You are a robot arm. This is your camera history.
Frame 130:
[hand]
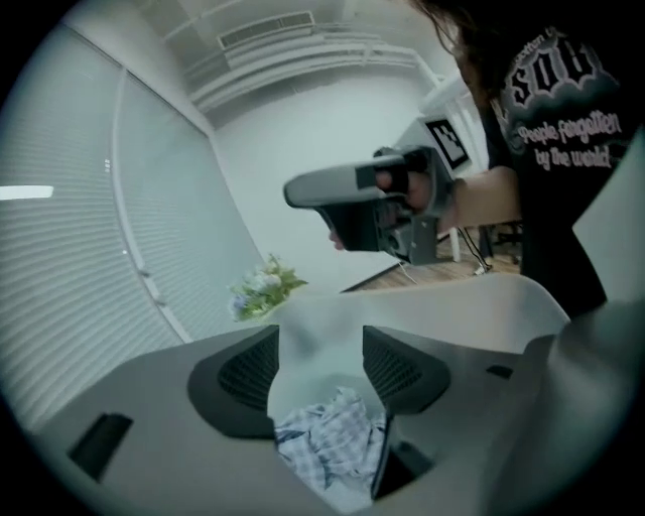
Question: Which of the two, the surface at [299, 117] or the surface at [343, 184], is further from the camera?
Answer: surface at [299, 117]

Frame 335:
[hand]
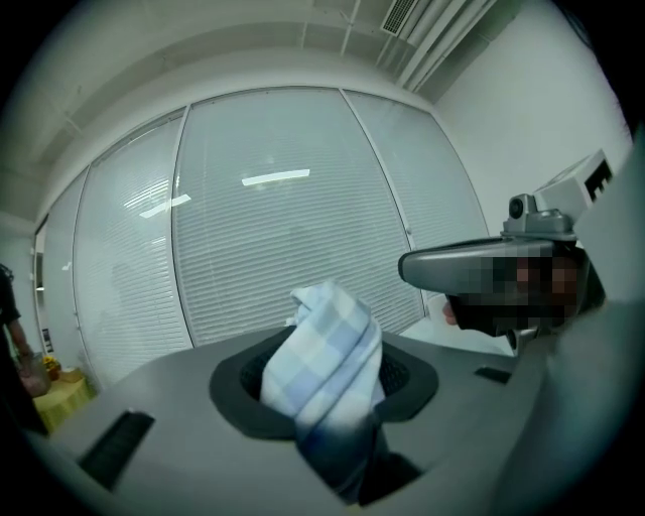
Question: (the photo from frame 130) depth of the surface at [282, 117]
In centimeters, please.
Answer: 132.8

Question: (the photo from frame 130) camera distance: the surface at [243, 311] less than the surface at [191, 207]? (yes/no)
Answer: yes

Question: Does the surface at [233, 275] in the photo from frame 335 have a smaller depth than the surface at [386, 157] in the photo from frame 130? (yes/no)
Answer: no

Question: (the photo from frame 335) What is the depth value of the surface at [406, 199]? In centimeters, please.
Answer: 75.8

